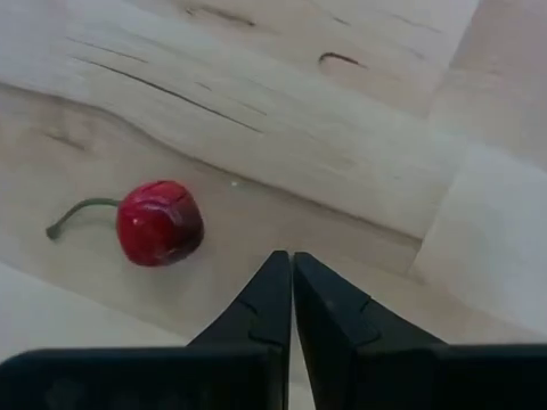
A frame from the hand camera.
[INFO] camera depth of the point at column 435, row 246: 109 mm.
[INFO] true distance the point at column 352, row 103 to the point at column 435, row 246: 48 mm.
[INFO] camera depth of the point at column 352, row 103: 104 mm.
